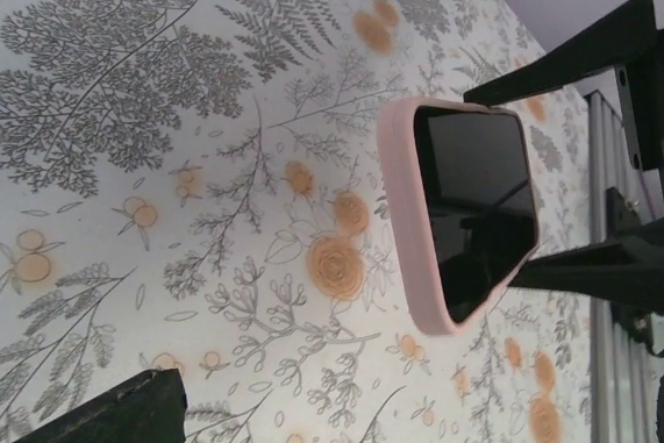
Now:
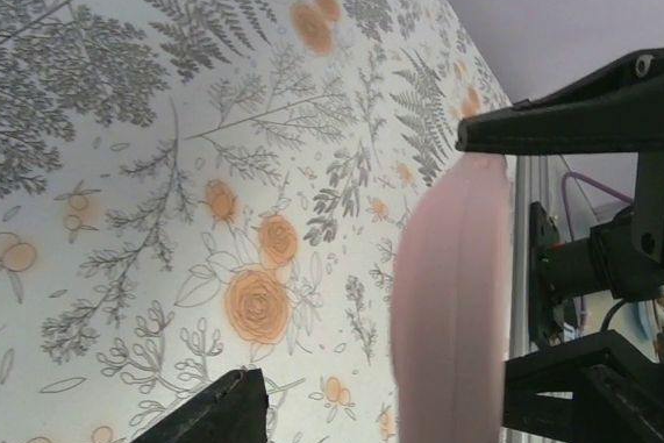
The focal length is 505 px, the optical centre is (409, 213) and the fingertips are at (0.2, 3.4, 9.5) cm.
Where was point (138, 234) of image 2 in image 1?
[233, 202]
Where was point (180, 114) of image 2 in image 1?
[262, 107]
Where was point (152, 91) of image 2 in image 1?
[239, 89]
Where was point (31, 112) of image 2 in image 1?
[149, 107]
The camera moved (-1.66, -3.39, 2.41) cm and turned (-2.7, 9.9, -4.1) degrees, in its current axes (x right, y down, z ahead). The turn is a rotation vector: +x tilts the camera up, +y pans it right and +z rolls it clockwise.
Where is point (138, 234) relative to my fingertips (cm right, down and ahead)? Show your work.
Match in image 1: (233, 202)
Lens distortion: small
Without the rotation = (233, 202) rotated by (2.7, -9.9, 4.1) degrees = (129, 159)
Disparity in y = 159 - 234 = -75 px
Pixels from centre = 159 - 213 = -54 px
Depth = (focal length * move down - pixels from centre * move ahead) / disparity = (505 * (-3.39) - (-54) * 2.41) / (-75) = (-1711.95 - (-130.14)) / (-75) = -1581.81 / (-75) = 21.1 cm
Right of the camera = (x - centre x) * depth / focal length = (138 - 409) * 21.1 / 505 = -11.3 cm
Down from the camera = (y - centre y) * depth / focal length = (234 - 213) * 21.1 / 505 = 0.9 cm
Offset = (right, down, depth) - fingertips = (-11.3, 0.9, 21.1) - (0.2, 3.4, 9.5) = (-11.5, -2.5, 11.6) cm
Would closing now pinch that exact spot? no
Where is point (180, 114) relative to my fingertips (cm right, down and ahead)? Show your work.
Match in image 1: (262, 107)
Lens distortion: small
Without the rotation = (262, 107) rotated by (2.7, -9.9, 4.1) degrees = (169, 59)
Disparity in y = 59 - 114 = -55 px
Pixels from centre = 59 - 213 = -154 px
Depth = (focal length * move down - pixels from centre * move ahead) / disparity = (505 * (-3.39) - (-154) * 2.41) / (-55) = (-1711.95 - (-371.14)) / (-55) = -1340.81 / (-55) = 24.4 cm
Right of the camera = (x - centre x) * depth / focal length = (180 - 409) * 24.4 / 505 = -11.1 cm
Down from the camera = (y - centre y) * depth / focal length = (114 - 213) * 24.4 / 505 = -4.8 cm
Offset = (right, down, depth) - fingertips = (-11.1, -4.8, 24.4) - (0.2, 3.4, 9.5) = (-11.3, -8.2, 14.9) cm
Would closing now pinch that exact spot? no
